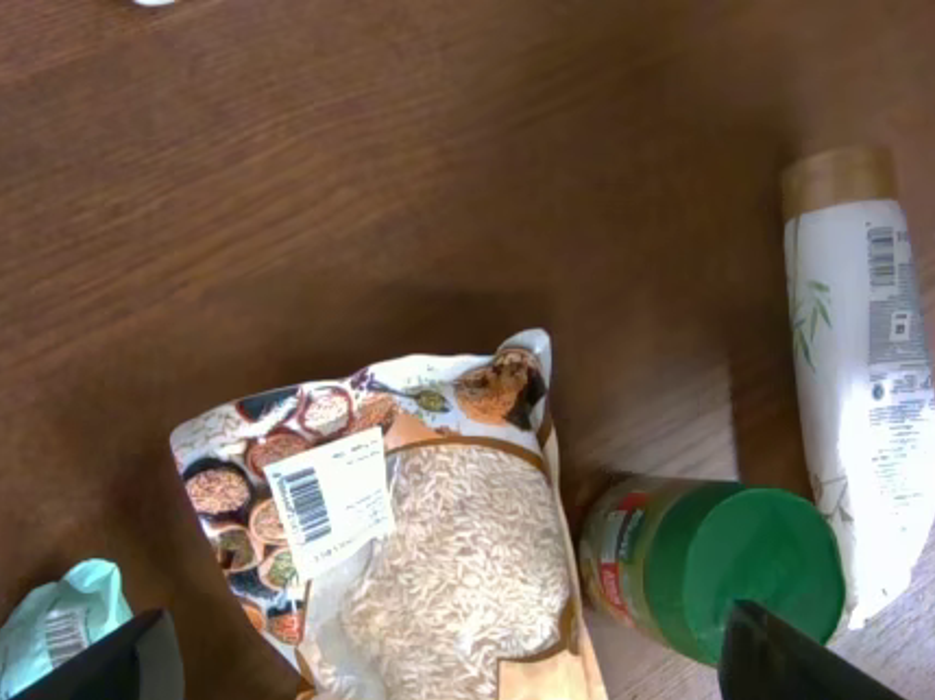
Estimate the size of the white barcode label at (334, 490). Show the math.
Physical size ≈ 3.9 cm
Edges: (320, 447), (355, 551)
Size in pixels = √((355 − 320)² + (551 − 447)²) = 110 px
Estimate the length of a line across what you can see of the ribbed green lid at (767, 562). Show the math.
Physical size ≈ 6.8 cm
Edges: (647, 587), (835, 549)
Size in pixels = √((835 − 647)² + (587 − 549)²) = 192 px
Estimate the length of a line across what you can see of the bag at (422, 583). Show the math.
Physical size ≈ 12.3 cm
Edges: (249, 615), (569, 557)
Size in pixels = √((569 − 249)² + (615 − 557)²) = 325 px
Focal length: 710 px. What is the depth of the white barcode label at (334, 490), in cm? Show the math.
Distance = focal length × physical size / size in pixels = 710 × 3.9 / 110 = 25.2 cm
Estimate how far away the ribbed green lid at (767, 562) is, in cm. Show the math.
Distance = focal length × physical size / size in pixels = 710 × 6.8 / 192 = 25.1 cm
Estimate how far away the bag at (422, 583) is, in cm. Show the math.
Distance = focal length × physical size / size in pixels = 710 × 12.3 / 325 = 26.9 cm
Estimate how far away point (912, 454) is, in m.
0.32
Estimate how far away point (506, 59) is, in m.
0.32
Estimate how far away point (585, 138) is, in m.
0.33
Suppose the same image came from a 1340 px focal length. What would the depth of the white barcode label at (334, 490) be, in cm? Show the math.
Distance = focal length × physical size / size in pixels = 1340 × 3.9 / 110 = 47.5 cm
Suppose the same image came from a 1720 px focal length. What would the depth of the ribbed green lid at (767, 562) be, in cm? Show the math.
Distance = focal length × physical size / size in pixels = 1720 × 6.8 / 192 = 60.9 cm
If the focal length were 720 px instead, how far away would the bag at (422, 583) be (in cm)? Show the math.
Distance = focal length × physical size / size in pixels = 720 × 12.3 / 325 = 27.2 cm
